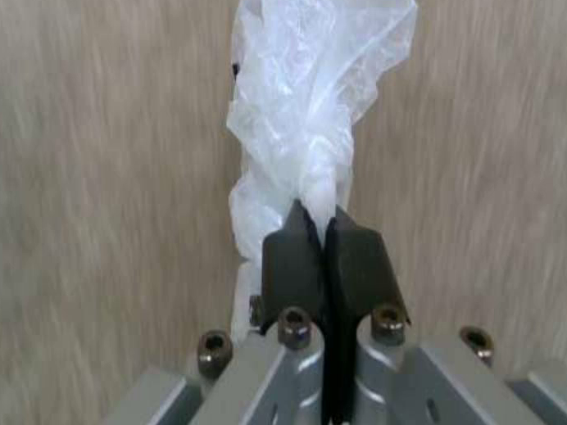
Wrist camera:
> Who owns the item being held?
The photo can't show that.
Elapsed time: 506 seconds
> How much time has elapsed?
506 seconds
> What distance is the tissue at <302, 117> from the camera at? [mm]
138
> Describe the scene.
A gripper with dark fingers and grey metal parts is closed around a crumpled, translucent white material that looks like plastic. Behind it is a blurry, brownish surface with a faint streaked grain.
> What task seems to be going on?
The gripper seems to be grasping or picking up a crumpled piece of translucent plastic.
